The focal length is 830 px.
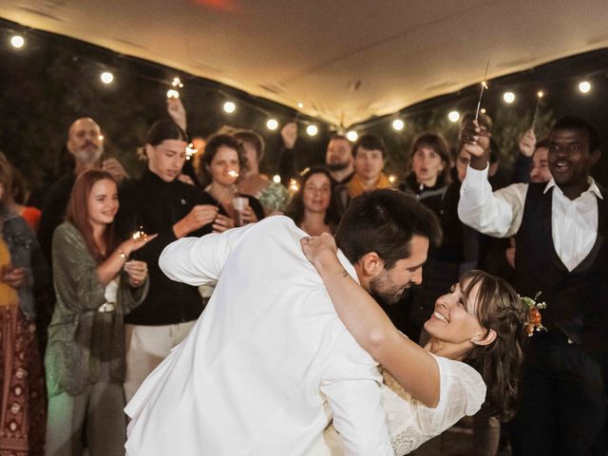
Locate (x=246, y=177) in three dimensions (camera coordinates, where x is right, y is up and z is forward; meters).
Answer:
(-0.32, 0.29, 4.66)

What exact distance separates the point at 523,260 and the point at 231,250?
185 centimetres

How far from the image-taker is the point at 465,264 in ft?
13.3

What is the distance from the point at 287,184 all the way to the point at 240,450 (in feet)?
11.0

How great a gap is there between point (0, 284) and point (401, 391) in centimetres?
208

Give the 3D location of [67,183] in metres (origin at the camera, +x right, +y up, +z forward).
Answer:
(-1.17, 0.22, 4.09)

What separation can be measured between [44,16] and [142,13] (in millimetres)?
508

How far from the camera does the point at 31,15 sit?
427 centimetres

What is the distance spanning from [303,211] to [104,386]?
1293mm

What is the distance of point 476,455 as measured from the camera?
3.94 metres

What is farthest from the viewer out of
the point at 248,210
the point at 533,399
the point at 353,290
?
the point at 248,210

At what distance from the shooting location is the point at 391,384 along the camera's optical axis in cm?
218

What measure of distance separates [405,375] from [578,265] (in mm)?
1688

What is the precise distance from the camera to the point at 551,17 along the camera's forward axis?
13.1ft

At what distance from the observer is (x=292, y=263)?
69.2 inches

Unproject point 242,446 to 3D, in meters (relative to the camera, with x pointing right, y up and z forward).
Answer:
(-0.13, -0.46, 1.73)

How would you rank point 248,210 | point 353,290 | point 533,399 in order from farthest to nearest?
point 248,210
point 533,399
point 353,290

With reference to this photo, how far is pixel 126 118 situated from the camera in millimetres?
4539

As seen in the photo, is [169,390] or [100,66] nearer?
[169,390]

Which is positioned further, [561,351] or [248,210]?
[248,210]

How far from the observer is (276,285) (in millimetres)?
1710

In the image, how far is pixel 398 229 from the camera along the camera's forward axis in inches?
74.6

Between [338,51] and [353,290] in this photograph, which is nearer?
[353,290]
